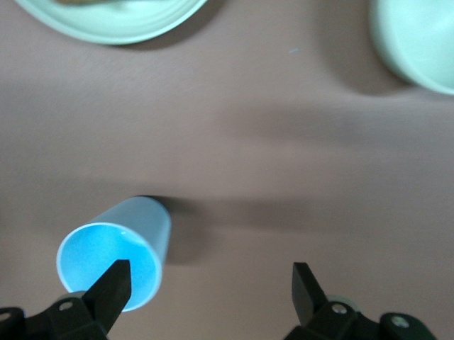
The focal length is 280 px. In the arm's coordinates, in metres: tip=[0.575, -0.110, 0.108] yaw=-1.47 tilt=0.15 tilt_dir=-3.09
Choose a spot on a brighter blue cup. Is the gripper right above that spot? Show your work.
Brighter blue cup: at (131, 231)
Where the gripper would land: (219, 207)
Gap right in the image ≈ -0.059 m
Gap up in the image ≈ 0.014 m, after correcting for the viewing angle (in raw pixels, the point is below the landing spot)
Image right, in the arm's axes = (cos(yaw), sin(yaw)) = (cos(-1.47), sin(-1.47)) = (0.101, -0.995)
Image up, in the arm's axes = (-sin(yaw), cos(yaw)) = (0.995, 0.101)
Move = gap right × image right + gap up × image up = -0.059 × (0.101, -0.995) + 0.014 × (0.995, 0.101) = (0.008, 0.060) m
New position = tip + move = (0.575, -0.110) + (0.008, 0.060) = (0.583, -0.050) m
Length of the move = √(0.008² + 0.060²) = 0.061 m
Lined up (within 0.02 m)? 0.061 ≥ 0.02, so no
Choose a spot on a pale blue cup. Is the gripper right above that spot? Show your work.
Pale blue cup: at (412, 31)
Where the gripper would land: (219, 207)
Gap right in the image ≈ 0.163 m
Gap up in the image ≈ 0.156 m
Image right, in the arm's axes = (cos(yaw), sin(yaw)) = (cos(-1.47), sin(-1.47)) = (0.101, -0.995)
Image up, in the arm's axes = (-sin(yaw), cos(yaw)) = (0.995, 0.101)
Move = gap right × image right + gap up × image up = 0.163 × (0.101, -0.995) + 0.156 × (0.995, 0.101) = (0.172, -0.146) m
New position = tip + move = (0.575, -0.110) + (0.172, -0.146) = (0.747, -0.256) m
Length of the move = √(0.172² + (-0.146)²) = 0.226 m
Lined up (within 0.02 m)? 0.226 ≥ 0.02, so no
